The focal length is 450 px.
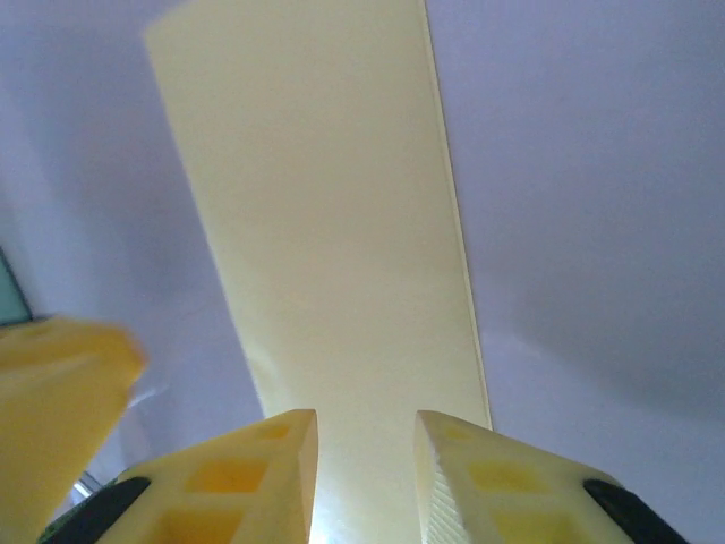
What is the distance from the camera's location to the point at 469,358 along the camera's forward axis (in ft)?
0.380

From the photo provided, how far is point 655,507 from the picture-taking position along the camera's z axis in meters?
0.099

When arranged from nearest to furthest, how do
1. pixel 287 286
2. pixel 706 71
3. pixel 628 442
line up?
pixel 706 71, pixel 628 442, pixel 287 286

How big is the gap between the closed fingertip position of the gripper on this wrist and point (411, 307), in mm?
39

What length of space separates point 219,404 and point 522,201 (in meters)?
0.182

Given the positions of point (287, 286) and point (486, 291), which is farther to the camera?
point (287, 286)

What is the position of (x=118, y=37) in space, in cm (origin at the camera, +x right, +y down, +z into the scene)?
(-8.8, -8.5, 16.0)

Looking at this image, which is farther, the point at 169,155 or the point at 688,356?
the point at 169,155

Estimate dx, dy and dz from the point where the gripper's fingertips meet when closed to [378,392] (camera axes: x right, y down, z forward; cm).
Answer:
(0.5, 0.5, 4.9)

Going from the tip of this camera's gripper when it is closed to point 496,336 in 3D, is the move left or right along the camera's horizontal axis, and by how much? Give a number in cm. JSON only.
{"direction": "right", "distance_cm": 3.2}

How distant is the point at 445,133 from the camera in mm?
98

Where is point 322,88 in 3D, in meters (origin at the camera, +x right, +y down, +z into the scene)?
(-0.010, -0.047, 0.114)

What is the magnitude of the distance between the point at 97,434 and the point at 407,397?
0.083 meters

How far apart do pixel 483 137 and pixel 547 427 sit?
0.071m

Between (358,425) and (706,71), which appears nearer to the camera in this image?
(706,71)

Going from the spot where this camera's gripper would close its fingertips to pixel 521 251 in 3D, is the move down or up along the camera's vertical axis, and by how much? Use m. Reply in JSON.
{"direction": "up", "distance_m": 0.038}

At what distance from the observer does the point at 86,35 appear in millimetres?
172

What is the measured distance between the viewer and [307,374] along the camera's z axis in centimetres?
16.4

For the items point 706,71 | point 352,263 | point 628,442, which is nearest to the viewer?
point 706,71

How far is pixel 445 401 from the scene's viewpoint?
0.126 meters

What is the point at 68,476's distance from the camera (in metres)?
0.100

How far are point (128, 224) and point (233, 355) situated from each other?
0.268 feet

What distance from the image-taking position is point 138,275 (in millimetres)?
223

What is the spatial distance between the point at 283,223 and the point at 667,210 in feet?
0.332

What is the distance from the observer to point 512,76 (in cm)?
8.5

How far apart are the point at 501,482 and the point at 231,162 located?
0.399 feet

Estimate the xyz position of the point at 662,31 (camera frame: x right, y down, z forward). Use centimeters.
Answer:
(4.8, -3.8, 7.0)
